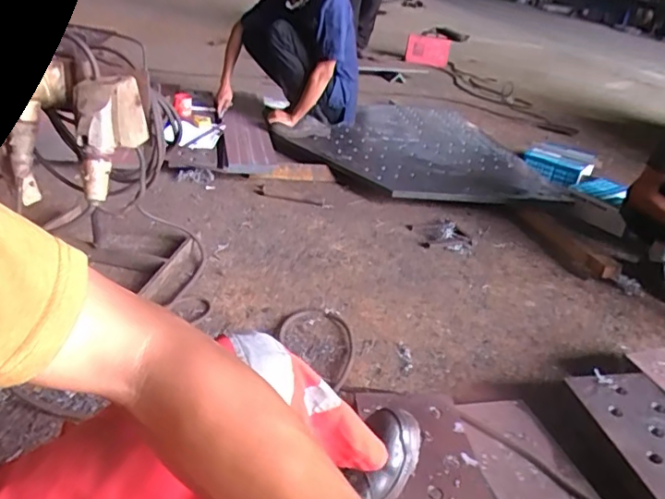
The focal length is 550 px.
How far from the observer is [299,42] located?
223.9 cm

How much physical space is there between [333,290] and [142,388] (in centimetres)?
119.4

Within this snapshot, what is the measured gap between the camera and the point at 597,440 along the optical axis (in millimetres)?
1060

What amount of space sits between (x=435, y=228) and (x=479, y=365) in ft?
2.317

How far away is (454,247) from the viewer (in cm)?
179.6

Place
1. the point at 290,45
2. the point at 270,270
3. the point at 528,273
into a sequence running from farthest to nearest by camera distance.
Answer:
1. the point at 290,45
2. the point at 528,273
3. the point at 270,270

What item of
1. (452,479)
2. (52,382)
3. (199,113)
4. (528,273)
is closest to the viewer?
(52,382)

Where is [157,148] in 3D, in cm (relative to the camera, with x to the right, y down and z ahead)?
(-42.3, -24.5, 132.1)

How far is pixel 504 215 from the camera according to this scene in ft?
6.605

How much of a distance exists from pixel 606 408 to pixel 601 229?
116.9 centimetres

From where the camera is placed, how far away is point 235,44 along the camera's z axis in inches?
101.85

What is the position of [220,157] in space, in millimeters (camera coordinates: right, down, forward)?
(-433, -355, 2109)

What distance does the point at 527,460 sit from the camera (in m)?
0.998

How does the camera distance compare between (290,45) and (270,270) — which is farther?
(290,45)

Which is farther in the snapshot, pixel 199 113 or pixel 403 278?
pixel 199 113

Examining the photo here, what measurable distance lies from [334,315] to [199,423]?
1087 mm

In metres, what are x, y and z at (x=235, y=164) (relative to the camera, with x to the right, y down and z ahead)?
(-0.362, -0.317, 2.027)

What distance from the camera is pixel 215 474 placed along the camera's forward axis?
0.299m

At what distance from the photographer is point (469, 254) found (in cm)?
177.6

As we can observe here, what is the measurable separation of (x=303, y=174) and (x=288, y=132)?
0.243m

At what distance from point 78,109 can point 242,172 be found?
90.1 cm

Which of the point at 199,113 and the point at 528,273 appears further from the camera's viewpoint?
the point at 199,113

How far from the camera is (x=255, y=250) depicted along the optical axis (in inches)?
65.80
